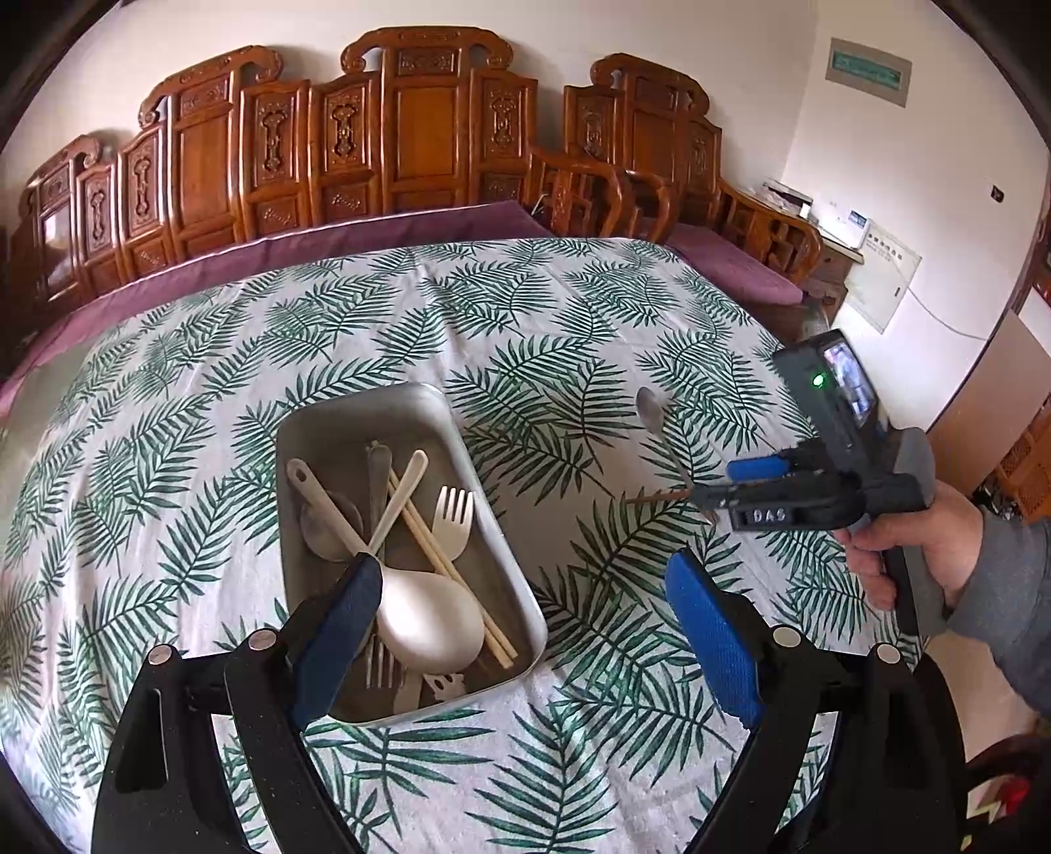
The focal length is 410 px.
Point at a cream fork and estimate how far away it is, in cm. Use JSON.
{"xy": [454, 516], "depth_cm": 25.8}
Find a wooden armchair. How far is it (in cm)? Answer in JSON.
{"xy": [722, 217], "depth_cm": 130.1}
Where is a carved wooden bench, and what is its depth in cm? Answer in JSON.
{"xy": [393, 144], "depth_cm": 89.7}
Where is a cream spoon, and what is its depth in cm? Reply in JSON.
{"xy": [420, 614], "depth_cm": 18.7}
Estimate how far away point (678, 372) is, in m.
0.424
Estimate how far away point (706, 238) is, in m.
1.172
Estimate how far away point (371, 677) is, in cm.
19.0
